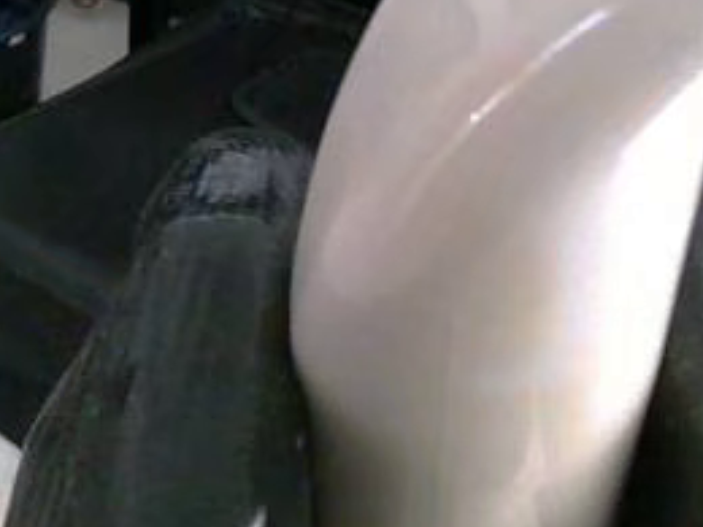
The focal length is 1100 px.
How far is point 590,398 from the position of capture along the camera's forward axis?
0.202 feet

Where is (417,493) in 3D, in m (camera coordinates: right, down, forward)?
(0.004, 0.013, 0.065)

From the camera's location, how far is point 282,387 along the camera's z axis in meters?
0.064

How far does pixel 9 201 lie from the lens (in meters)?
0.776

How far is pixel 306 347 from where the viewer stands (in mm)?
64

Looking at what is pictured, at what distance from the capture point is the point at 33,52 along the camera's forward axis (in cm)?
93.5

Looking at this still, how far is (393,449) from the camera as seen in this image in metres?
0.063

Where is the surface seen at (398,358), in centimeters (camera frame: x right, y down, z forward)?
(0.3, 0.5, 6.0)

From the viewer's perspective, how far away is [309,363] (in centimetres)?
6.4

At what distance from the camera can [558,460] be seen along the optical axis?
6.3 centimetres

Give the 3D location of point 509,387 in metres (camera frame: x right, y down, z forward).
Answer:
(0.008, 0.006, 0.060)

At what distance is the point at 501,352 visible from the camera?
0.059 meters
